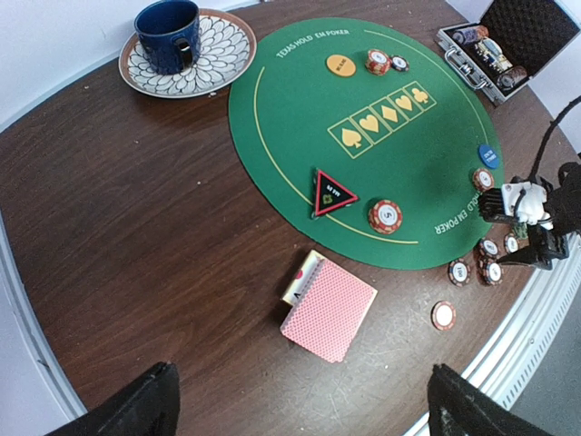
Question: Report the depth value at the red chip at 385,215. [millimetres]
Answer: 370 millimetres.

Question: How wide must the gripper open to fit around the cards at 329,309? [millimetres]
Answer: 88 millimetres.

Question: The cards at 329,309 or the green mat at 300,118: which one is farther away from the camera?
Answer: The green mat.

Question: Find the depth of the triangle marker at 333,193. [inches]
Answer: 14.7 inches.

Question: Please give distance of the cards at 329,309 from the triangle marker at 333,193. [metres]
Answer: 0.143 metres.

